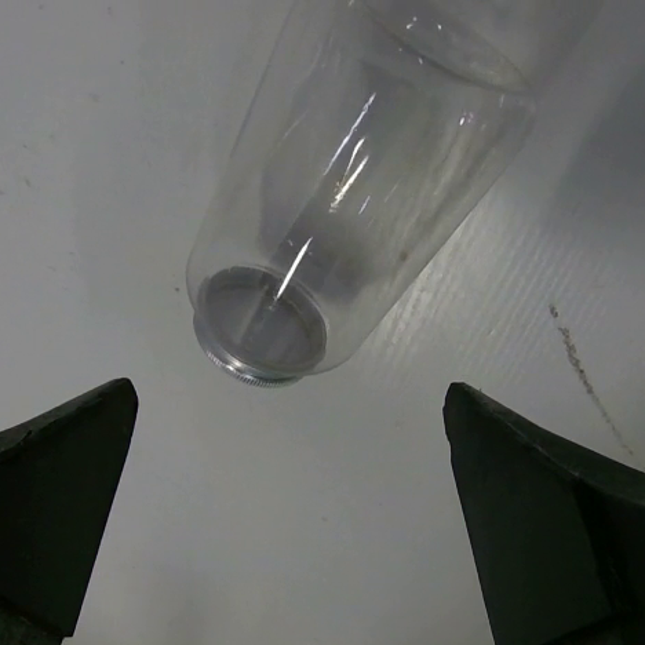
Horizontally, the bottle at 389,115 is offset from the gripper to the right.
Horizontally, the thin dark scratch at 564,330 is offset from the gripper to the right.
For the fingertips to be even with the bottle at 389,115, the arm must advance 9.6 cm.
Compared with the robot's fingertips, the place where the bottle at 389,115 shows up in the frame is higher.
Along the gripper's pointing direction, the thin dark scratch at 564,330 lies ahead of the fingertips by 4.8 cm.
